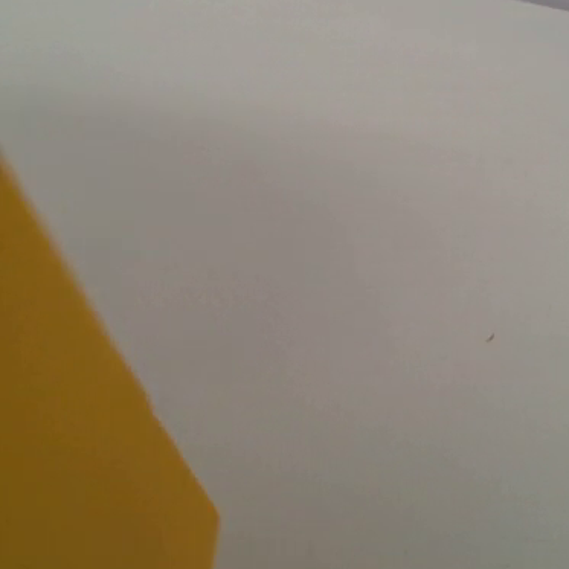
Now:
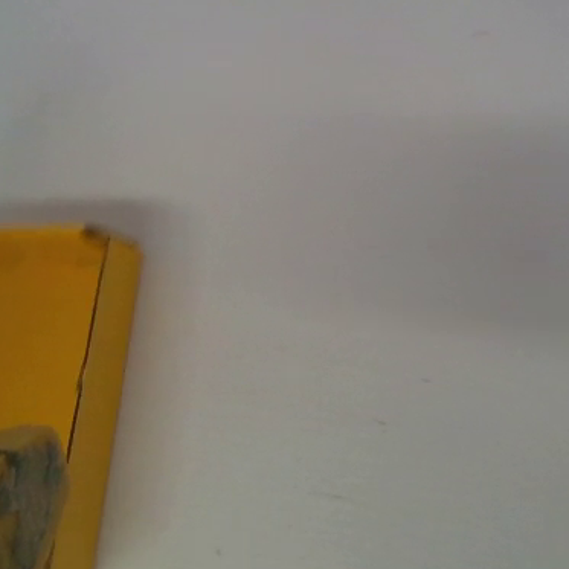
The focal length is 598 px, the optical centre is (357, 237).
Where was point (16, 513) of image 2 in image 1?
on the gripper
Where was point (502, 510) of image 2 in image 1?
out of view
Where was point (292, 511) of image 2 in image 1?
out of view
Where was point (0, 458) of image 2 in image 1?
on the gripper
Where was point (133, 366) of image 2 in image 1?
out of view
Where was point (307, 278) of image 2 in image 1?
out of view
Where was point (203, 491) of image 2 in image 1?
out of view
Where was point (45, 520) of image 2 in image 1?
on the gripper
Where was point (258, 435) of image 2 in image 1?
out of view
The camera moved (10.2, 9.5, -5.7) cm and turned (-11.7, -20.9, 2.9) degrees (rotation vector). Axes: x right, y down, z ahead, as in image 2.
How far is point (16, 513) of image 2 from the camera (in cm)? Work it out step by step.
In image 1: it moves with the camera, so can't triangulate
Depth ≈ 8.3 cm
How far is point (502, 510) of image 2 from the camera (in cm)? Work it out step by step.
In image 1: out of view, so can't triangulate
Depth ≈ 23.1 cm
